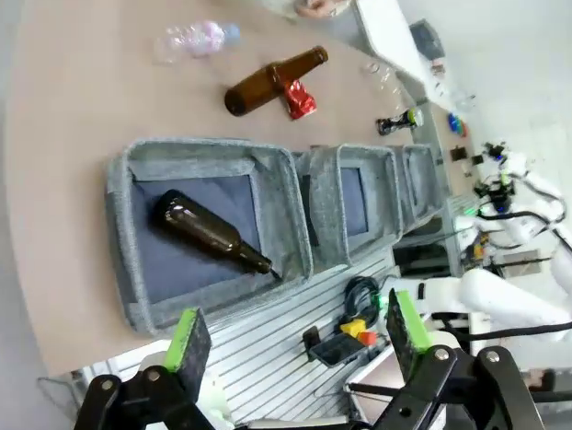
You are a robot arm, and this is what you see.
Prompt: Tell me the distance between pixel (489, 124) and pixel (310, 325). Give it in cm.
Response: 296.4 centimetres

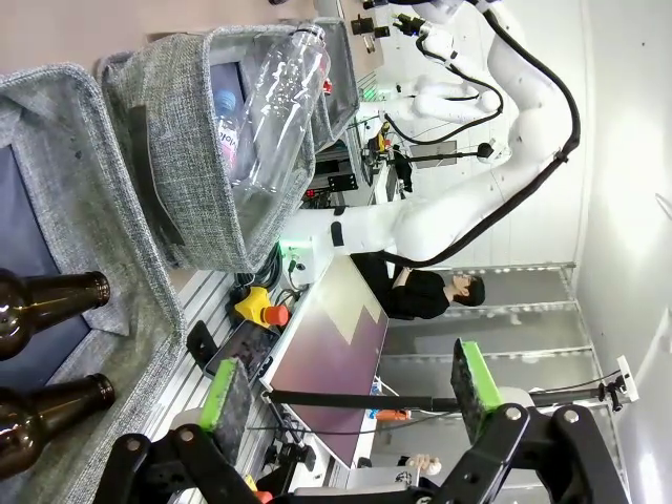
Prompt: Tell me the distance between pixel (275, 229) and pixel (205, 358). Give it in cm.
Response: 32.6 centimetres

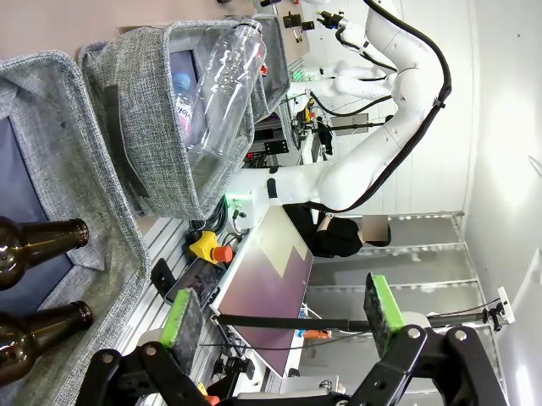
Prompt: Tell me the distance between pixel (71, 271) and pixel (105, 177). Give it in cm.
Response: 10.5 centimetres

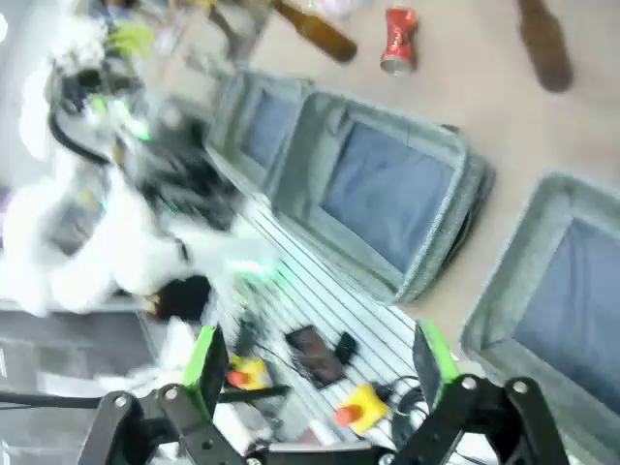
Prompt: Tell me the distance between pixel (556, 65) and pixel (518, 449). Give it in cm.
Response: 47.0 centimetres

